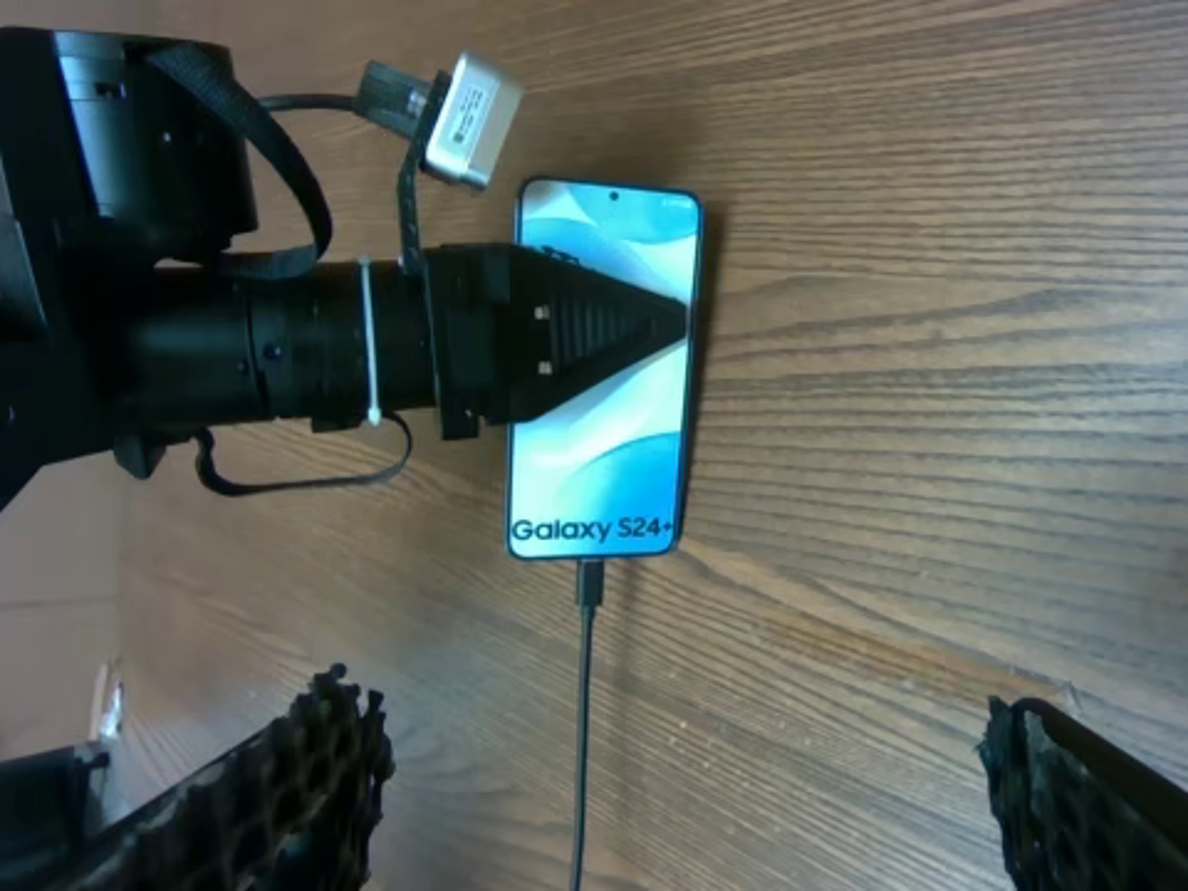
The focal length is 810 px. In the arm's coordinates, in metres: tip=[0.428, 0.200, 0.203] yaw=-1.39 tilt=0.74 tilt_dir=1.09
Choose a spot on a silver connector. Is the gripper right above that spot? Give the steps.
Silver connector: pixel (486, 90)
Where the gripper would land: (1076, 550)
Error right in the picture ≈ -0.165 m
Error up in the picture ≈ 0.155 m
Picture right, in the arm's axes = (cos(yaw), sin(yaw)) = (cos(-1.39), sin(-1.39)) = (0.180, -0.984)
Picture up, in the arm's axes = (-sin(yaw), cos(yaw)) = (0.984, 0.180)
Move = error right × picture right + error up × picture up = -0.165 × (0.180, -0.984) + 0.155 × (0.984, 0.180) = (0.123, 0.190) m
Goal = tip + move = (0.428, 0.200) + (0.123, 0.190) = (0.551, 0.390) m
Distance to move = √(0.123² + 0.190²) = 0.226 m
Lined up (within 0.02 m)? 0.226 ≥ 0.02, so no
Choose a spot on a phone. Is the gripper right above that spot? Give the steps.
Phone: pixel (595, 493)
Where the gripper would land: (1076, 550)
Error right in the picture ≈ -0.182 m
Error up in the picture ≈ 0.013 m
Picture right, in the arm's axes = (cos(yaw), sin(yaw)) = (cos(-1.39), sin(-1.39)) = (0.180, -0.984)
Picture up, in the arm's axes = (-sin(yaw), cos(yaw)) = (0.984, 0.180)
Move = error right × picture right + error up × picture up = -0.182 × (0.180, -0.984) + 0.013 × (0.984, 0.180) = (-0.020, 0.181) m
Goal = tip + move = (0.428, 0.200) + (-0.020, 0.181) = (0.408, 0.381) m
Distance to move = √((-0.020)² + 0.181²) = 0.182 m
Lined up (within 0.02 m)? 0.182 ≥ 0.02, so no
